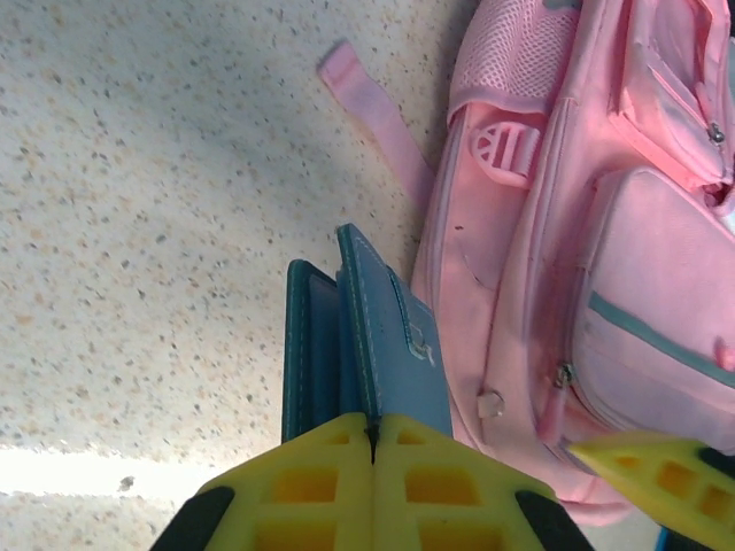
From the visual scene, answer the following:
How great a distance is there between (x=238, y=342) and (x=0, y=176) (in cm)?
12.2

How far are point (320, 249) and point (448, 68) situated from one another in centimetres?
14.9

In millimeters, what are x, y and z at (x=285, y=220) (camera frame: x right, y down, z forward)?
(-44, -29, 240)

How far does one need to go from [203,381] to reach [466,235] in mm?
161

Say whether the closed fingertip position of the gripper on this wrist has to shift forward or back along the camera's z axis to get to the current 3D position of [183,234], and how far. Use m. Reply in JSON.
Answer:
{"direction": "forward", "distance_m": 0.118}

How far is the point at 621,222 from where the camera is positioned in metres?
0.257

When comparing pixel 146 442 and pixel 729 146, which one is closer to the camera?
pixel 146 442

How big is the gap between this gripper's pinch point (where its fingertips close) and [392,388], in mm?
12

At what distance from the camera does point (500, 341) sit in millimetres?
242

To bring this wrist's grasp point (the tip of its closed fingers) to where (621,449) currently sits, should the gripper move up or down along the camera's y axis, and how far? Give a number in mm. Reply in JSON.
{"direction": "down", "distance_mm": 27}

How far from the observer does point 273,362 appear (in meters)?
0.248

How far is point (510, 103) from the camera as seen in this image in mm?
247

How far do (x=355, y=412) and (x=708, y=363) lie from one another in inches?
12.46

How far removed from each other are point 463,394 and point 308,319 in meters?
0.167

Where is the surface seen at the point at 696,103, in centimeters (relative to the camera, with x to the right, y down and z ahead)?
(21.6, -11.2, 29.0)

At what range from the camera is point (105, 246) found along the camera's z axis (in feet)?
0.632

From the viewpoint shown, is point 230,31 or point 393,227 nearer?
point 230,31

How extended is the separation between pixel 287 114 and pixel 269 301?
0.099 metres

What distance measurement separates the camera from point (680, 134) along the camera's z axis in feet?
0.869

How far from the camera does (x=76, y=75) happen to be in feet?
0.584

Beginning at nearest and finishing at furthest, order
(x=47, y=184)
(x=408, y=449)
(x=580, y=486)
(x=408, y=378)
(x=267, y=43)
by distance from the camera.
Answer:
(x=408, y=449) → (x=408, y=378) → (x=47, y=184) → (x=267, y=43) → (x=580, y=486)

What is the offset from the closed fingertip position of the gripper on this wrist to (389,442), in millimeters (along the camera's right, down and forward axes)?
(3, -6, -17)

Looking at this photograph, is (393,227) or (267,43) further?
(393,227)

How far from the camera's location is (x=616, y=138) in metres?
0.255

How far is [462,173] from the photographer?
0.254 metres

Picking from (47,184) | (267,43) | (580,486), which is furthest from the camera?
(580,486)

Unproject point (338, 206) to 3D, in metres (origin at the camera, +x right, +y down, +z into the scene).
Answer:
(-0.017, -0.040, 0.258)
